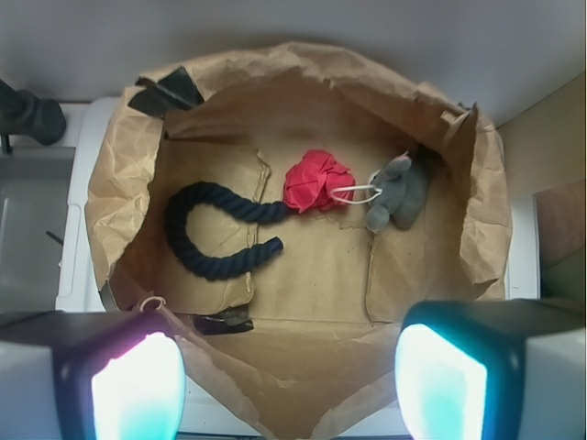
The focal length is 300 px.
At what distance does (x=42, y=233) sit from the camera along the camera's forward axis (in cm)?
33.3

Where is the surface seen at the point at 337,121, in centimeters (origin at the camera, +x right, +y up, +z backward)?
(5.3, 9.3, -27.1)

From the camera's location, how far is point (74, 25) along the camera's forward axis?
195mm

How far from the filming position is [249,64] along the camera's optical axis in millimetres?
185

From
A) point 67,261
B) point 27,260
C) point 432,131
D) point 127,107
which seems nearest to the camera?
point 127,107

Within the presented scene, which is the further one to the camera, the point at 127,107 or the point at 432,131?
the point at 432,131

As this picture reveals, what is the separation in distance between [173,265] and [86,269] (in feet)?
0.258

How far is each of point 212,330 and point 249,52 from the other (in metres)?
0.208

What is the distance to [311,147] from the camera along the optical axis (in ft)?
0.924

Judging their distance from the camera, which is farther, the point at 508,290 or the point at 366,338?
the point at 508,290

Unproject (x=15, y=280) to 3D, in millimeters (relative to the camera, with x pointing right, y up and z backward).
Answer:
(-306, -64, -325)

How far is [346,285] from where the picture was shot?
269 millimetres

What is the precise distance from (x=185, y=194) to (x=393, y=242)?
0.190 meters

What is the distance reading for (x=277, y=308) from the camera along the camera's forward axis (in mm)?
262

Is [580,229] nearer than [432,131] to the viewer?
No

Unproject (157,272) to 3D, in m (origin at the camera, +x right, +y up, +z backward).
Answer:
(-0.102, -0.040, -0.251)

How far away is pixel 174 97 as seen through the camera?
169 millimetres

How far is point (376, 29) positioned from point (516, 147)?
183 mm

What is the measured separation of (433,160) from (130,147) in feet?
0.792

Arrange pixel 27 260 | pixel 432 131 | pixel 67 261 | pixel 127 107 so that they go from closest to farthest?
pixel 127 107, pixel 432 131, pixel 67 261, pixel 27 260

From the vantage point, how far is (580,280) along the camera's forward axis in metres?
0.351

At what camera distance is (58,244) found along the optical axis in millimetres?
333

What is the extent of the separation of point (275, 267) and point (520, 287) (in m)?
0.240
